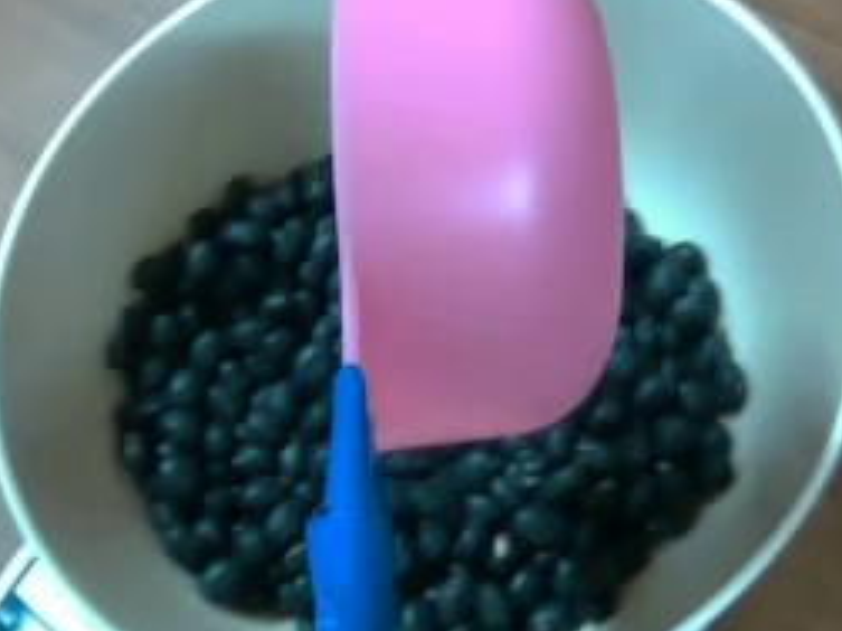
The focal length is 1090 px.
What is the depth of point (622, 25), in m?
0.23
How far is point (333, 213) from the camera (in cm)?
26.0
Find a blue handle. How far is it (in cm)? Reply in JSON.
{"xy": [350, 531], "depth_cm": 9.0}
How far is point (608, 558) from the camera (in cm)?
22.5
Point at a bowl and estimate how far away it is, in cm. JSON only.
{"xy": [202, 112], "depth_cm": 25.3}
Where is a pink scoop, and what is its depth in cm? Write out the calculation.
Pixel: (478, 152)
Opposite edges: (336, 189), (617, 174)
Span in the image = √((617 - 336)² + (189 - 174)²) = 281 px
Real span ≈ 3.3 cm
Depth = focal length · real span / span in the image = 1090 · 3.3 / 281 = 12.8 cm
